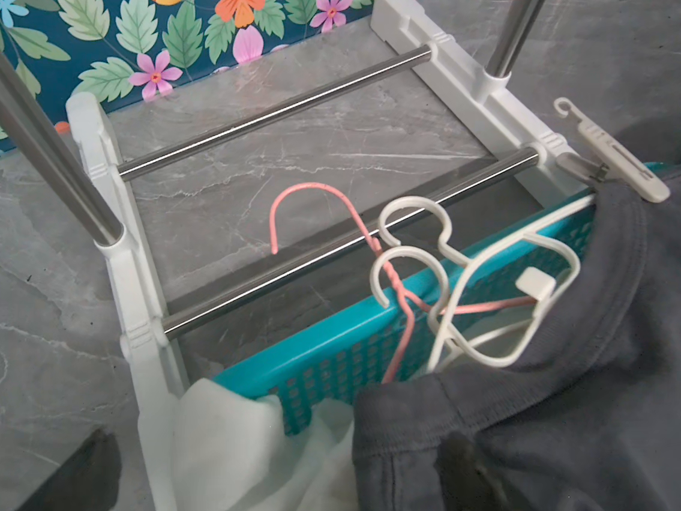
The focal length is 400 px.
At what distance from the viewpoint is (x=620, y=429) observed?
0.537 ft

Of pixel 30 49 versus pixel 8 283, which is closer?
pixel 8 283

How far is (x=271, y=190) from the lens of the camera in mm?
393

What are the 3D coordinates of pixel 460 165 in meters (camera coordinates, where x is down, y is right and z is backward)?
(-0.088, 0.118, -0.426)

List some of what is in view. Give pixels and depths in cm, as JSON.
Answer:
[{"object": "basket", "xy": [337, 368], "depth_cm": 24.3}, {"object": "white clip", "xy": [612, 155], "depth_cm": 25.7}, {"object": "white cloth", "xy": [245, 460], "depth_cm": 18.8}]

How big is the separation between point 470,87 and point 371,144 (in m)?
0.114

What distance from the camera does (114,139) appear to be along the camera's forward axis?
0.393 metres

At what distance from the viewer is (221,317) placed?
0.329m

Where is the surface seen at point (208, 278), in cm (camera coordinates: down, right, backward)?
(1.8, -11.9, -34.5)

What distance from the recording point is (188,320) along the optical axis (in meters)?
0.290

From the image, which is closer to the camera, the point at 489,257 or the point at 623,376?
the point at 623,376

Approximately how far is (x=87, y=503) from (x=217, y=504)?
113 millimetres

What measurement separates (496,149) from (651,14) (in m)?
0.342

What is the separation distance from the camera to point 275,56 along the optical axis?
1.605ft

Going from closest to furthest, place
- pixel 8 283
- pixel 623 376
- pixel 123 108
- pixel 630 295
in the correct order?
pixel 623 376 → pixel 630 295 → pixel 8 283 → pixel 123 108

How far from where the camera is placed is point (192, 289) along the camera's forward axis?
339 mm

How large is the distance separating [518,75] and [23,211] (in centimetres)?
56.5

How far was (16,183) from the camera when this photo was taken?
1.230 ft
